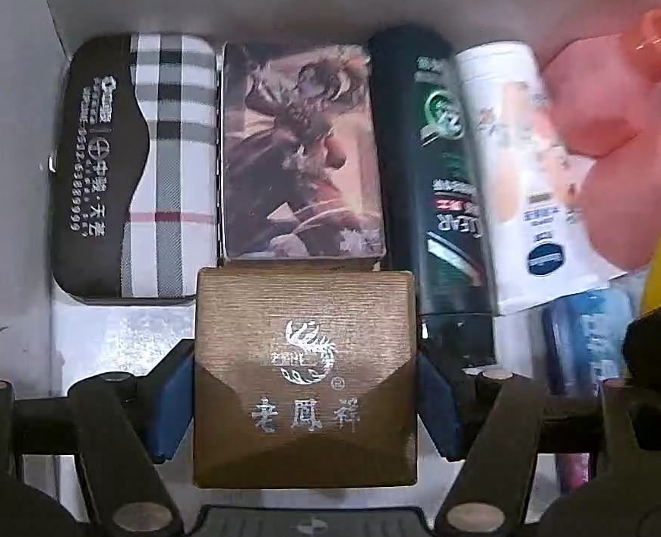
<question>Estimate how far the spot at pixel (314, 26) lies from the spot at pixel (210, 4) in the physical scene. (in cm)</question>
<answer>Close to 4.2 cm.</answer>
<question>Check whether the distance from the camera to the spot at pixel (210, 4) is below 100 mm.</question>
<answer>Nope.</answer>
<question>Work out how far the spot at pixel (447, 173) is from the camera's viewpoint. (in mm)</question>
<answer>Its depth is about 205 mm.</answer>
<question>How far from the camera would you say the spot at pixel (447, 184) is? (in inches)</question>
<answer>Roughly 8.1 in.</answer>
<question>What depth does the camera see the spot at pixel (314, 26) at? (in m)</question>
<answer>Maybe 0.203 m.</answer>
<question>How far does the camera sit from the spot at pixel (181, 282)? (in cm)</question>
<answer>18.8 cm, roughly.</answer>
